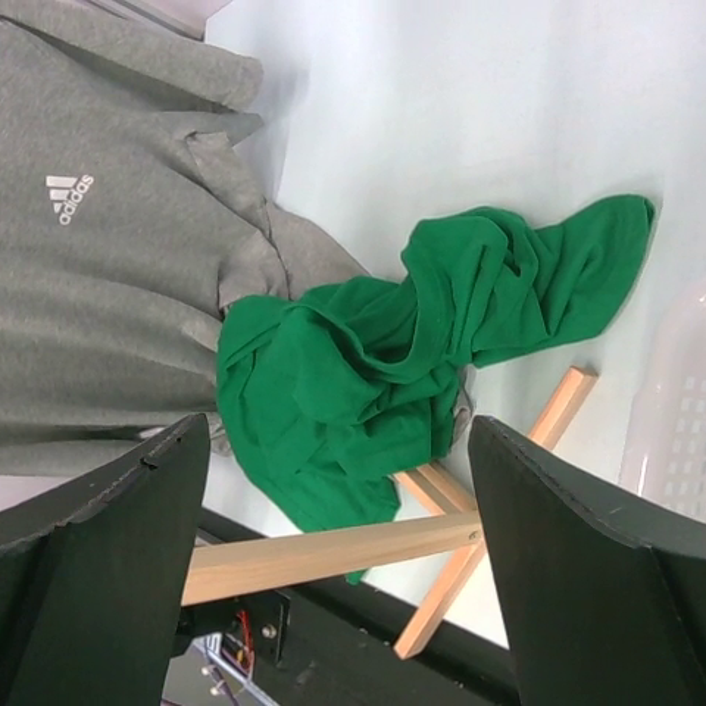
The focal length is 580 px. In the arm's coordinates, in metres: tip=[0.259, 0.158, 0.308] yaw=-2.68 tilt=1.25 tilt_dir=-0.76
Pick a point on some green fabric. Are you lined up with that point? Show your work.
Green fabric: at (339, 378)
Going straight down, the gripper lands at: (625, 446)
Error right in the picture ≈ -0.186 m
Error up in the picture ≈ 0.056 m
Picture right, in the arm's axes = (cos(yaw), sin(yaw)) = (cos(-2.68), sin(-2.68)) = (-0.895, -0.445)
Picture up, in the arm's axes = (-sin(yaw), cos(yaw)) = (0.445, -0.895)
Move = error right × picture right + error up × picture up = -0.186 × (-0.895, -0.445) + 0.056 × (0.445, -0.895) = (0.191, 0.033) m
Target = tip + move = (0.259, 0.158) + (0.191, 0.033) = (0.450, 0.191) m
Length of the move = √(0.191² + 0.033²) = 0.194 m
Lined up (within 0.02 m)? 0.194 ≥ 0.02, so no
